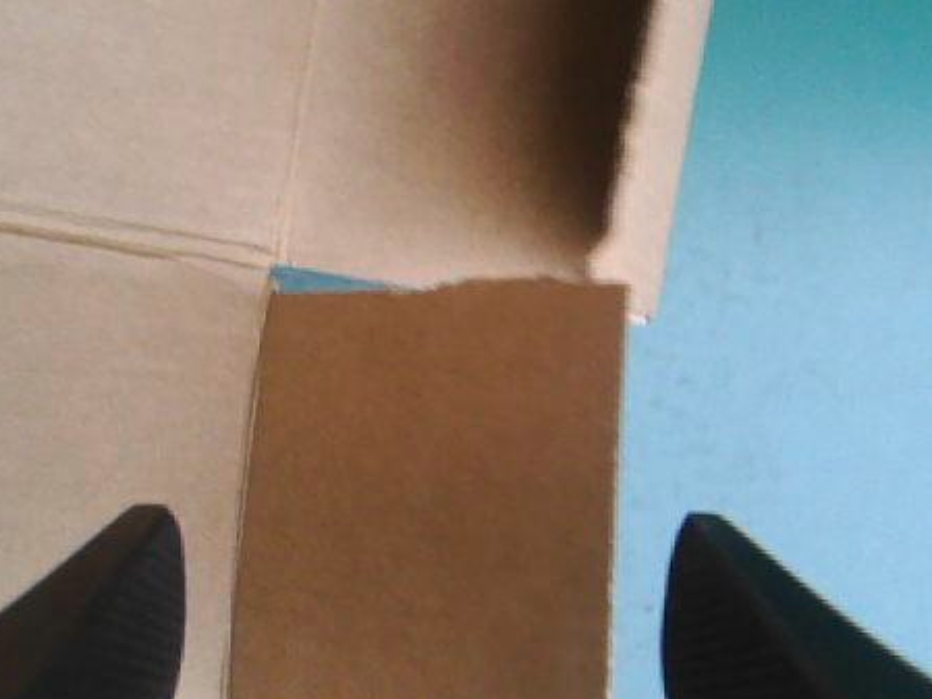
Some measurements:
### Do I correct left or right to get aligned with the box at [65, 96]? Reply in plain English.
Horizontally, the box at [65, 96] is offset from the gripper to the left.

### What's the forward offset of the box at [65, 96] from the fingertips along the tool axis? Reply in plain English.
Ignoring sideways offset, the box at [65, 96] is ahead of the fingertips along the gripper's axis by 8.8 centimeters.

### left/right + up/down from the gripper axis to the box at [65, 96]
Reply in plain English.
The sideways and vertical offset from the gripper's axis to the box at [65, 96] is 6.6 centimeters left and 4.4 centimeters up.

